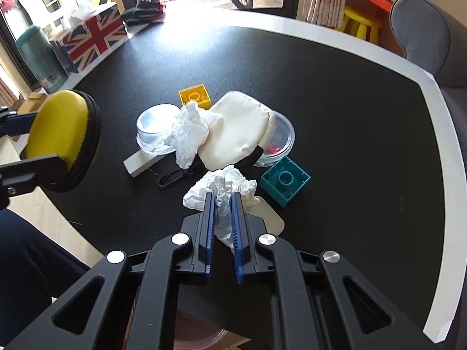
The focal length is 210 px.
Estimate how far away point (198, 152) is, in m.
0.192
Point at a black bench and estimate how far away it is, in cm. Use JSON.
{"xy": [357, 104], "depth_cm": 23.5}
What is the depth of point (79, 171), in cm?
10.6
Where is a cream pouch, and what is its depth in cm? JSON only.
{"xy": [238, 132], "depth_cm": 17.5}
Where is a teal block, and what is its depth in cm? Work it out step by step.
Pixel: (286, 180)
Opposite edges: (270, 167), (297, 193)
Size in the image = sqrt((297 - 270)^2 + (193 - 167)^2) = 37 px
True size: about 3.2 cm
Depth = focal length * true size / size in the image = 210 * 3.2 / 37 = 18.2 cm
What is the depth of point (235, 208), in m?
0.102
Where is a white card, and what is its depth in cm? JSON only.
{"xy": [269, 215], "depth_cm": 16.6}
